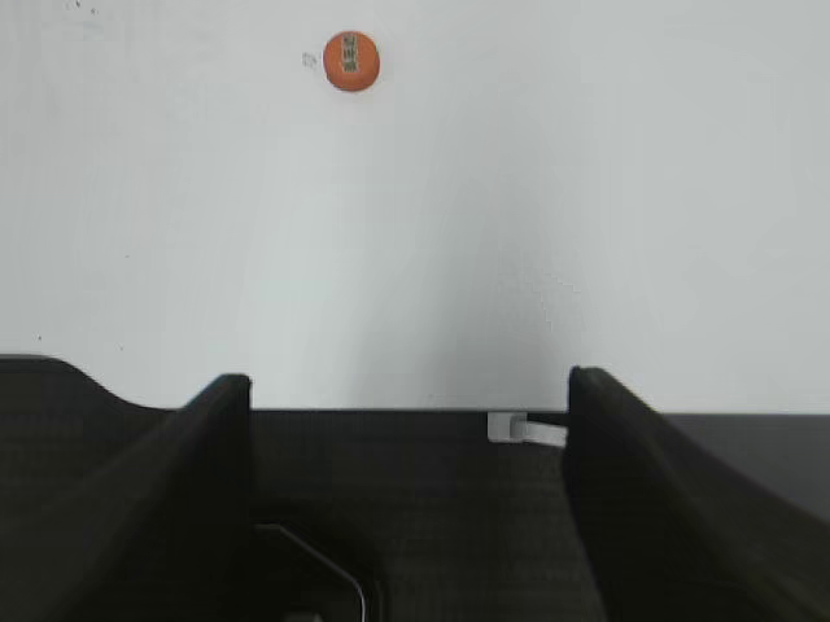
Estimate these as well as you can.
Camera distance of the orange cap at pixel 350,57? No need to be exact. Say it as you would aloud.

thirty-three centimetres

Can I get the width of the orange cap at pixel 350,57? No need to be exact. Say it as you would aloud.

three centimetres

